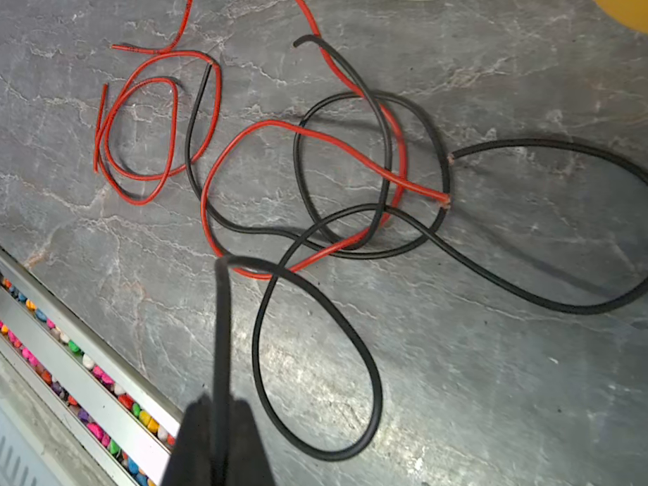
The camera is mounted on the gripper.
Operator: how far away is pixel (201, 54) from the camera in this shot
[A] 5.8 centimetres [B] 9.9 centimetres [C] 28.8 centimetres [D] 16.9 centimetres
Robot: C
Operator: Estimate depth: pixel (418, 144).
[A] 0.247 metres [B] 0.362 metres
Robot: A
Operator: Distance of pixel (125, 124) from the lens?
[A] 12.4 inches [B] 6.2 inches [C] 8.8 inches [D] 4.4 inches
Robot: A
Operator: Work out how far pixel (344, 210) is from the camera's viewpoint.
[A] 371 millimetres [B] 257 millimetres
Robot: B
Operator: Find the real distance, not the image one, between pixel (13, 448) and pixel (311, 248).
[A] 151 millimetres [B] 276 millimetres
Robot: B
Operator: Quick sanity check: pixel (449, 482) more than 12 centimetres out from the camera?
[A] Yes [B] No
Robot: A
